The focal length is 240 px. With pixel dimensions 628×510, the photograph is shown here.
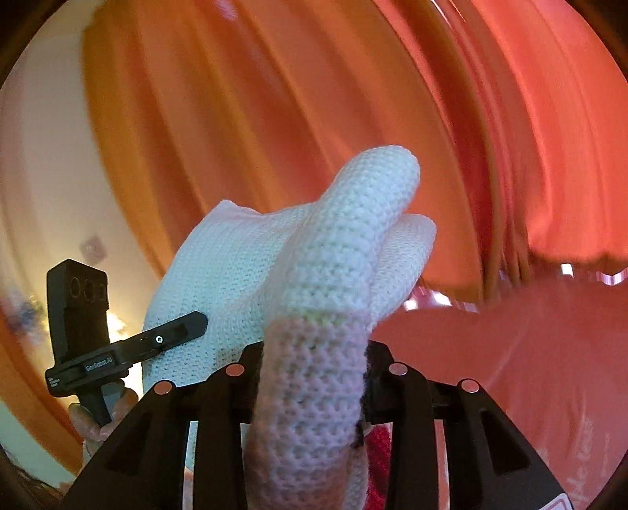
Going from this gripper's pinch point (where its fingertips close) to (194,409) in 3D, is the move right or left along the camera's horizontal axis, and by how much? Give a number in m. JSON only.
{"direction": "left", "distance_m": 0.041}

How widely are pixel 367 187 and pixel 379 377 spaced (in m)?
0.071

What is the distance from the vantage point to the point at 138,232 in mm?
725

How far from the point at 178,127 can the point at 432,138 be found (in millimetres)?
598

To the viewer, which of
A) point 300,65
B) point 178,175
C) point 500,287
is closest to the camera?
point 300,65

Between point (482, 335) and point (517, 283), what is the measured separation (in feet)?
0.594

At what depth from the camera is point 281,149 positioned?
49.2cm

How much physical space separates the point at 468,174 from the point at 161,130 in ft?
2.524

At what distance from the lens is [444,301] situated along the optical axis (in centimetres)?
52.1

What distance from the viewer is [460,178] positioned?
0.367 meters

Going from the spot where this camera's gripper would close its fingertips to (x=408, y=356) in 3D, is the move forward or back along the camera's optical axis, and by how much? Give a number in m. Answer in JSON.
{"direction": "forward", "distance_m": 0.322}

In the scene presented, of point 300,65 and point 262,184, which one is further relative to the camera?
point 262,184

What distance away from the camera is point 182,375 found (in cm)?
12.9

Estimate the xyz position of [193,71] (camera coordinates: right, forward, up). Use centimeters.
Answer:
(-30.8, 42.4, 49.2)

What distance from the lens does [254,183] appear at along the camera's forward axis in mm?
564

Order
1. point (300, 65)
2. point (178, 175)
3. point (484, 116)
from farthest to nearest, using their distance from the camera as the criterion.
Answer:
point (178, 175)
point (300, 65)
point (484, 116)

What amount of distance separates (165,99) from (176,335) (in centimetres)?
65.8

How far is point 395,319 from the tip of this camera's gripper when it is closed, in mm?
485

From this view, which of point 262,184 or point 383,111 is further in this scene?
point 262,184

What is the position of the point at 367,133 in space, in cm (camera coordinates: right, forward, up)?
(10.2, 39.5, 23.8)

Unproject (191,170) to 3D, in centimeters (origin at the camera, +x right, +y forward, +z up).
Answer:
(-31.4, 54.3, 23.9)

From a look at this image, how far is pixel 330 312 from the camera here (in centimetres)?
7.3

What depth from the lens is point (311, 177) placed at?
0.517m

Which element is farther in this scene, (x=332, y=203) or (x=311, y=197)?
(x=311, y=197)

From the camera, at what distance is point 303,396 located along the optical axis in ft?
0.212

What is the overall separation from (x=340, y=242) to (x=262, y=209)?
1.815 ft

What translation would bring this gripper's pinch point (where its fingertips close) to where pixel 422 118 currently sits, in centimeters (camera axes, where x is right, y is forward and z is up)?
(18.9, 20.3, 28.3)
